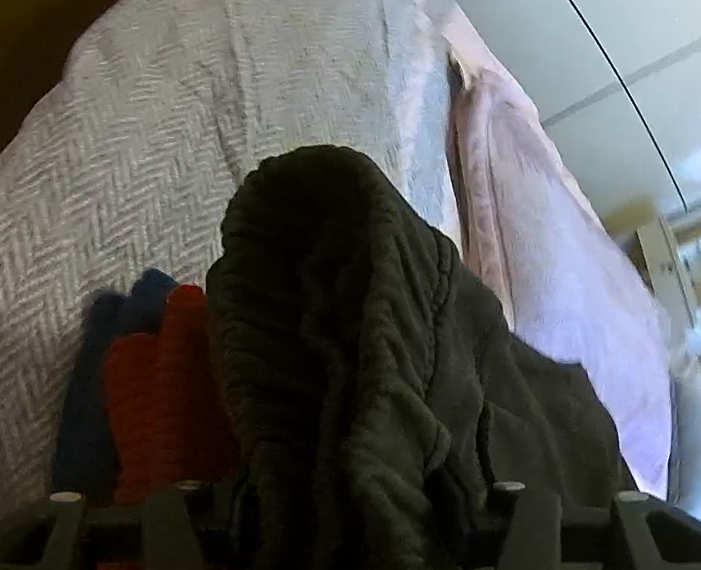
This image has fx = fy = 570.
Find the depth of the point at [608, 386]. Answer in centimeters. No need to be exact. about 63 cm
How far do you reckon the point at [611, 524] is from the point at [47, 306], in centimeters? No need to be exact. about 24 cm
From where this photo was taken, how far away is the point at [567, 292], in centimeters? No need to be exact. about 56 cm
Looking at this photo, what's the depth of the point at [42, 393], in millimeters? about 223 mm
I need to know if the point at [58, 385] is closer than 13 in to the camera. yes
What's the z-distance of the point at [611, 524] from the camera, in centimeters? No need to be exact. about 8 cm
